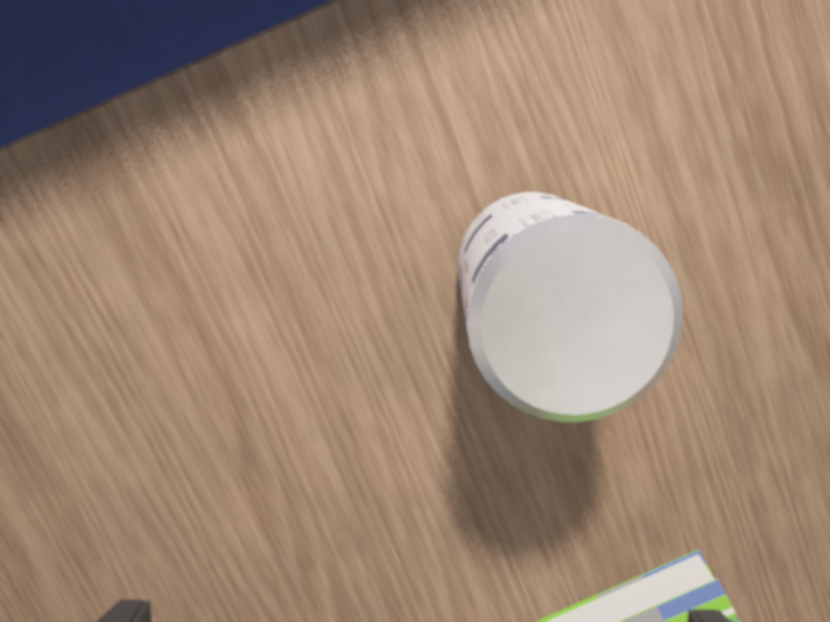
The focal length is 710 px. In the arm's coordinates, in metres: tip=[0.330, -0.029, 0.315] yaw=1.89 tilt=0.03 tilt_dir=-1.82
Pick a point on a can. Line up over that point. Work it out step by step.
Can: pixel (566, 307)
Spot straight below the gripper: (432, 319)
Gap right in the picture: about 0.042 m
Gap up in the picture: about 0.034 m
Picture right, in the arm's axes = (cos(yaw), sin(yaw)) = (cos(1.89), sin(1.89)) = (-0.314, 0.949)
Picture up, in the arm's axes = (-sin(yaw), cos(yaw)) = (-0.949, -0.314)
Move = gap right * picture right + gap up * picture up = 0.042 * (-0.314, 0.949) + 0.034 * (-0.949, -0.314) = (-0.045, 0.029) m
New position = tip + move = (0.330, -0.029) + (-0.045, 0.029) = (0.285, 0.000) m
Length of the move = sqrt((-0.045)^2 + 0.029^2) = 0.054 m
Lined up before moving (within 0.02 m)? 0.054 >= 0.02, so no
